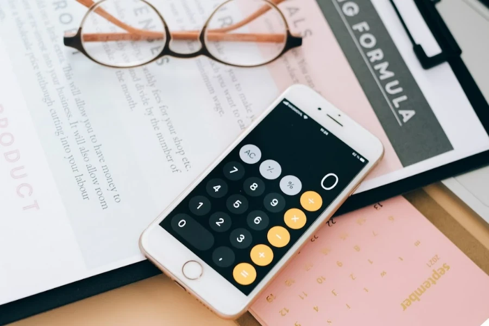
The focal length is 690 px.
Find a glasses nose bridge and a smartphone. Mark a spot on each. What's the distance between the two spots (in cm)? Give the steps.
Glasses nose bridge: at (186, 42), depth ≈ 42.6 cm
Smartphone: at (260, 200), depth ≈ 38.5 cm
Difference in the image plane ≈ 10.6 cm
Depth difference = 42.6 - 38.5 = 4.1 cm
Total distance = √(difference in the image plane² + depth difference²) = √(10.6² + 4.1²) = 11.4 cm
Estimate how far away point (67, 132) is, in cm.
39.2
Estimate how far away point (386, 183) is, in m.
0.402
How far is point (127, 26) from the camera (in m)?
0.420
